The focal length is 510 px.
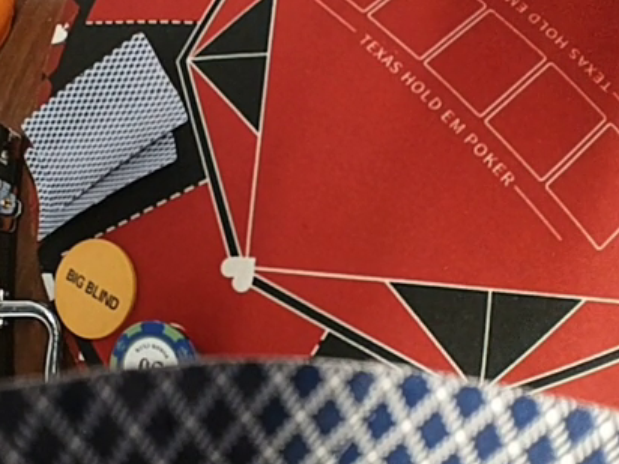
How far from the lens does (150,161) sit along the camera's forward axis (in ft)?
0.740

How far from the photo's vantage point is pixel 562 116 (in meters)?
0.197

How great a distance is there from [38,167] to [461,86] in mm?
217

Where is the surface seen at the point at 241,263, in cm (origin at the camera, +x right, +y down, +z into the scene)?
(-2.9, 1.4, 21.5)

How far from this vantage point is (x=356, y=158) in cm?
21.3

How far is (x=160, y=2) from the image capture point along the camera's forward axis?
252mm

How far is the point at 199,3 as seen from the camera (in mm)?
245

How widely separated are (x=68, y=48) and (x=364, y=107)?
0.177 meters

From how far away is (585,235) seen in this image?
18.7 centimetres

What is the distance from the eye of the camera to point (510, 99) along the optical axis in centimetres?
20.3

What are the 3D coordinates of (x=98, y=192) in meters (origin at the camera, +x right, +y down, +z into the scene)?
(-0.100, -0.020, 0.226)

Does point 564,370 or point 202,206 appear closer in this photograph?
point 564,370

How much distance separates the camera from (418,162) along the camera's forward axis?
20.7 centimetres

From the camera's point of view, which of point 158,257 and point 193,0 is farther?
point 193,0

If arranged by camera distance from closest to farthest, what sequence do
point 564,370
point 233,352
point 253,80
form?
point 564,370 < point 233,352 < point 253,80

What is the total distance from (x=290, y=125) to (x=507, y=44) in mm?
106

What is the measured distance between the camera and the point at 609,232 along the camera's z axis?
185 mm

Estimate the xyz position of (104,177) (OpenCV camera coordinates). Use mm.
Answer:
(-100, -28, 232)

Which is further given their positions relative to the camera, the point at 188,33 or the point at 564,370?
the point at 188,33

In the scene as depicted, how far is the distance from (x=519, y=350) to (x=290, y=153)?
12.6 centimetres

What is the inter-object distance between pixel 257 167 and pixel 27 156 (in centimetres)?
13.4

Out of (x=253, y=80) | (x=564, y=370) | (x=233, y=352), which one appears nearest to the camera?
(x=564, y=370)

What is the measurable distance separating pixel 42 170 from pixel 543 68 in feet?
0.828
